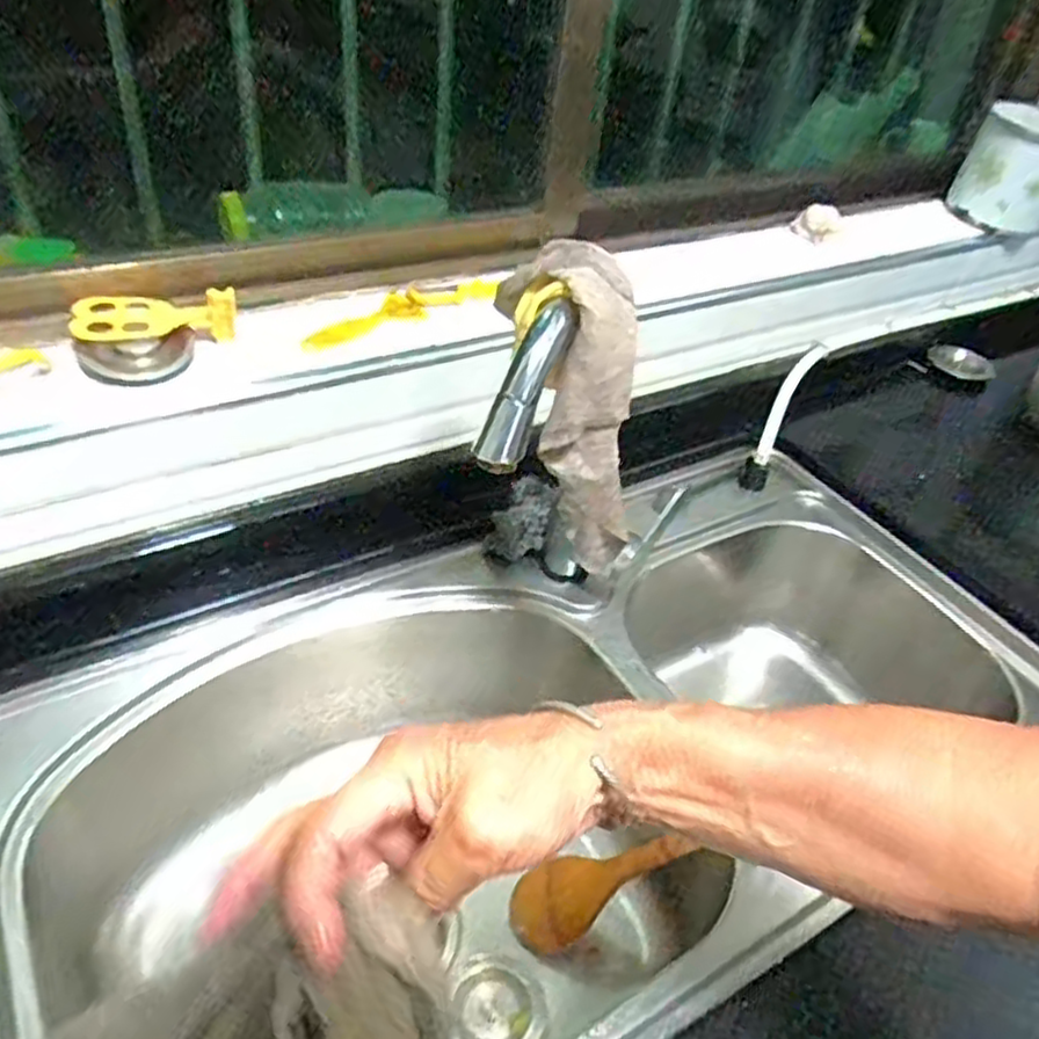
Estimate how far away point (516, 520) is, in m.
0.758
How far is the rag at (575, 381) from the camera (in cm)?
57.3
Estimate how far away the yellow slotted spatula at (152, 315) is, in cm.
65.3
